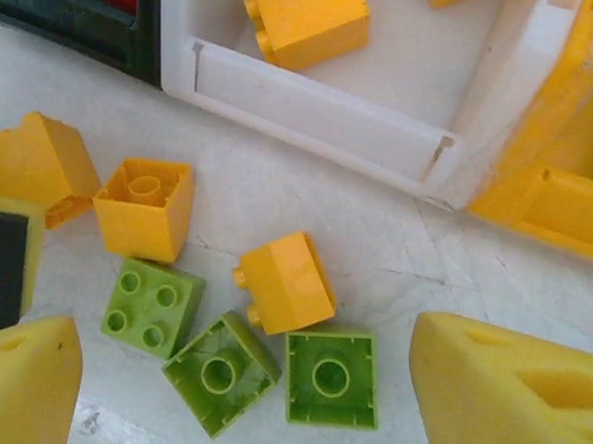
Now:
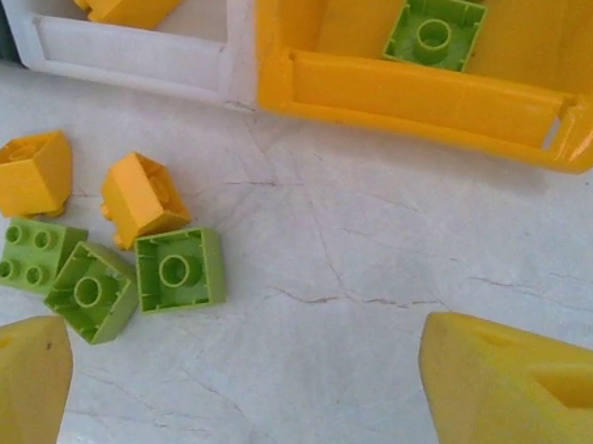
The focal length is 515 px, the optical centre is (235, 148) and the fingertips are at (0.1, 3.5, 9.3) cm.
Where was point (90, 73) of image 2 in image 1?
[249, 119]
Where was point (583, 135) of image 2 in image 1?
out of view
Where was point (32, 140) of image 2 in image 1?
[151, 170]
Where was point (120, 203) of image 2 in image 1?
[273, 284]
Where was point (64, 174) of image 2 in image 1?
[185, 219]
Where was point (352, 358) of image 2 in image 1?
out of view
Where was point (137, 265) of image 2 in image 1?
[287, 363]
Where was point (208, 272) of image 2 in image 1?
[376, 390]
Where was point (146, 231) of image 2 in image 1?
[306, 328]
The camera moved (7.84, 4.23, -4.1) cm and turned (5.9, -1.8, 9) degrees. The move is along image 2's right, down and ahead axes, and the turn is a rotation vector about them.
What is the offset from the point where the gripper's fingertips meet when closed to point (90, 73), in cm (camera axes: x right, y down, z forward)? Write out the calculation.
Match in image 1: (249, 119)
Lens distortion: small
Without the rotation = (249, 119) rotated by (-5.9, 1.8, -9) degrees = (265, 169)
Parallax in x = 265 − 90 = 175 px
Pixels from centre = 265 − 235 = 30 px
Depth = (focal length × move right − pixels from centre × move ahead) / parallax = (515 × 7.84 − 30 × (-4.1)) / 175 = (4037.6 − (-123)) / 175 = 4160.6 / 175 = 23.8 cm
Right of the camera = (x − centre x) × depth / focal length = (90 − 235) × 23.8 / 515 = -6.7 cm
Down from the camera = (y − centre y) × depth / focal length = (73 − 148) × 23.8 / 515 = -3.5 cm
Offset = (right, down, depth) − fingertips = (-6.7, -3.5, 23.8) − (0.1, 3.5, 9.3) = (-6.8, -7.0, 14.5) cm
Would closing now pinch that exact spot? no
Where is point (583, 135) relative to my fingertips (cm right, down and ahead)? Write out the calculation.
Match in image 1: out of view, so can't triangulate
Depth ≈ 16.3 cm
Right of the camera = (x − centre x) × depth / focal length = (583 − 235) × 16.3 / 515 = 11.0 cm
Down from the camera = (y − centre y) × depth / focal length = (135 − 148) × 16.3 / 515 = -0.4 cm
Offset = (right, down, depth) − fingertips = (11.0, -0.4, 16.3) − (0.1, 3.5, 9.3) = (10.9, -3.9, 7.0) cm
Would closing now pinch that exact spot? no
